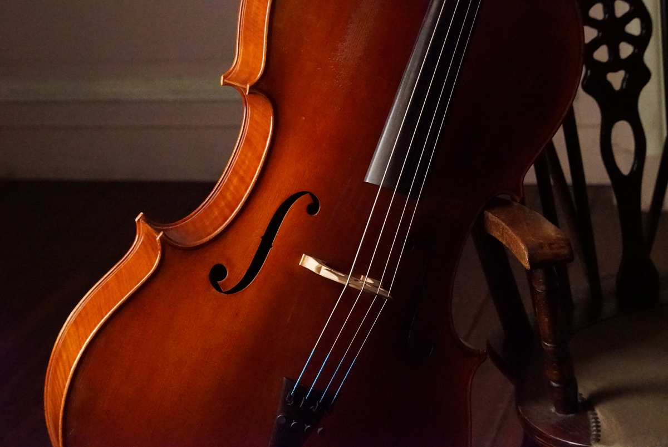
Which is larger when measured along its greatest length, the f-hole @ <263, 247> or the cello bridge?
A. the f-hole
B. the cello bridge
A.

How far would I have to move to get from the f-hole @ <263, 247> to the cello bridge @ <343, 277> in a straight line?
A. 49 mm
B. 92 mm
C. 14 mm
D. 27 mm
B.

